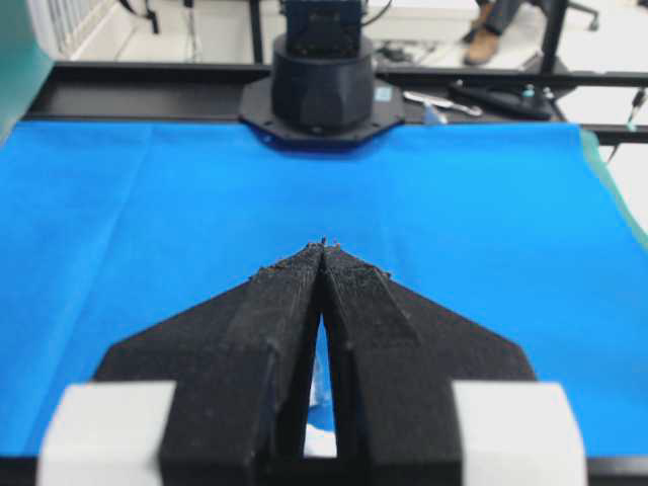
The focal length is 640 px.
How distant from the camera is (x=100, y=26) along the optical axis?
3.124 meters

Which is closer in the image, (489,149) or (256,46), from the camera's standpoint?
(489,149)

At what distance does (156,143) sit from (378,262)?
1.124ft

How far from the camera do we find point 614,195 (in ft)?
2.280

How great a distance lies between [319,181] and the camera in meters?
0.713

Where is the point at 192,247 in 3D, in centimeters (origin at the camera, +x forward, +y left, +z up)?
(60.8, 11.3, -0.8)

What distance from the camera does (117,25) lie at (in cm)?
337.3

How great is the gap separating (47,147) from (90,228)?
0.646 feet

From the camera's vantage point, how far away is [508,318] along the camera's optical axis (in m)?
0.122

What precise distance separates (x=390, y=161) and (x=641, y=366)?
675 mm

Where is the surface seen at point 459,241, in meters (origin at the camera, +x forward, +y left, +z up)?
(0.620, -0.141, -0.003)

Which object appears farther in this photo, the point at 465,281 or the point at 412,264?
the point at 412,264

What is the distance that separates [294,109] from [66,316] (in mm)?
697

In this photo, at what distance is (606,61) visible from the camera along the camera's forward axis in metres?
2.739

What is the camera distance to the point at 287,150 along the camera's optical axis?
0.773 meters

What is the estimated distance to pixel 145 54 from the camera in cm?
310.0

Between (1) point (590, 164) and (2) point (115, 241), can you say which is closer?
(2) point (115, 241)
